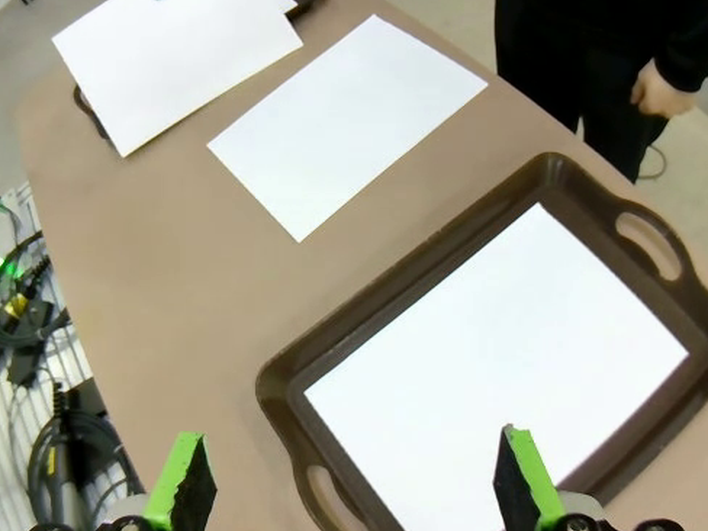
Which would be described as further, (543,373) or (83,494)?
(83,494)

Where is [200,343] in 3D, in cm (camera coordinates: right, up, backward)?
(-16.3, -8.2, -53.9)

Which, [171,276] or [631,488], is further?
[171,276]

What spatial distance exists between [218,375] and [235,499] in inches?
5.09

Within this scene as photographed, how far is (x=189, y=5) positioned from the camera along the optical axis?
2.178 feet

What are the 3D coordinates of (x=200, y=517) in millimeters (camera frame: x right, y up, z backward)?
(-38, -63, -117)

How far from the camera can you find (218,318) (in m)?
0.546

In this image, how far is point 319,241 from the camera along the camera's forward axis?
1.821ft

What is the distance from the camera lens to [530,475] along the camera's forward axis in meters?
0.108

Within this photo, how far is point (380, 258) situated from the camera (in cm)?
53.1

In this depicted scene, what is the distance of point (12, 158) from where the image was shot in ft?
7.367

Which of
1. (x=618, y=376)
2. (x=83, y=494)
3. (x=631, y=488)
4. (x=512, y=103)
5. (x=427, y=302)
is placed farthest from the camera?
(x=83, y=494)

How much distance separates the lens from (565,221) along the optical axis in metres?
0.494

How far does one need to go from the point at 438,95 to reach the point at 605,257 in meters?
0.276

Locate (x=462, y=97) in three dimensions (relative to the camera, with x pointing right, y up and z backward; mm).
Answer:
(128, 200, -593)

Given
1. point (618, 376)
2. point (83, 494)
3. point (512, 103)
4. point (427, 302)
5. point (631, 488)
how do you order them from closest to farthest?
point (631, 488) → point (618, 376) → point (427, 302) → point (512, 103) → point (83, 494)

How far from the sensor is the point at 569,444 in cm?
41.0

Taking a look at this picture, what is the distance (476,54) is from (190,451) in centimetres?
193.8

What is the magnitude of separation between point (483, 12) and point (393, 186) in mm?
1692

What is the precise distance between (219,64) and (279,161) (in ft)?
0.654

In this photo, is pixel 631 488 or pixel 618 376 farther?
pixel 618 376

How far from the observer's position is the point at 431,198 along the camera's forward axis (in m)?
0.546

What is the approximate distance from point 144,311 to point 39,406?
1.118ft
